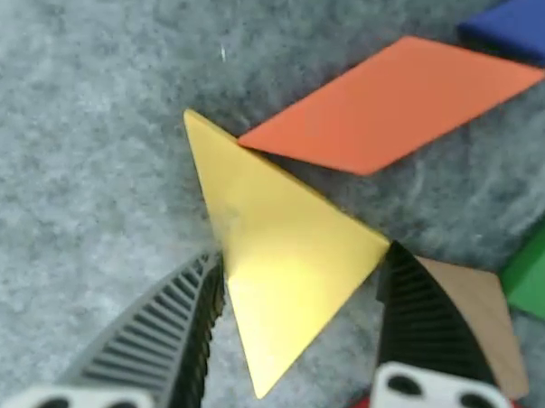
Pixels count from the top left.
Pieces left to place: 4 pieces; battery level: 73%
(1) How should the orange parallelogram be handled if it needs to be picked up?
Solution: Grip it gently across two opposite long edges so it doesn't twist or slip.
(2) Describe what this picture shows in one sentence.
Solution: A gripper with black ribbed fingers is positioned around a yellow triangular piece on a mottled grey surface, with other flat coloured shapes nearby.
(3) I need to know which of the point at (x=476, y=319) and point (x=433, y=357) is farther from the camera.
Solution: The point at (x=476, y=319).
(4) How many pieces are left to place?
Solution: There are 4 pieces left to place.
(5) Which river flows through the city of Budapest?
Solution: The Danube flows through Budapest.
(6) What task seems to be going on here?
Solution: Picking up or placing shape pieces
